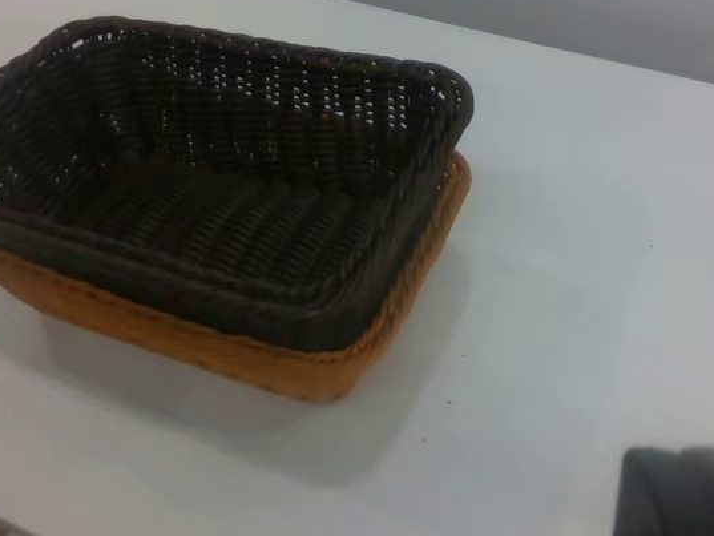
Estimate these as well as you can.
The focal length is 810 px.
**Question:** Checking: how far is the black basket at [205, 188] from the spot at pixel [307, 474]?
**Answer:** 0.227 meters

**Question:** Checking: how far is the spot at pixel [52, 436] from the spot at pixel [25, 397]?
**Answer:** 0.033 meters

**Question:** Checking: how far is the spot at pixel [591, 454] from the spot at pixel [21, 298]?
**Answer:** 0.339 meters

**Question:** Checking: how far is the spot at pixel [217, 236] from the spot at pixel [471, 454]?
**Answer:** 0.219 meters

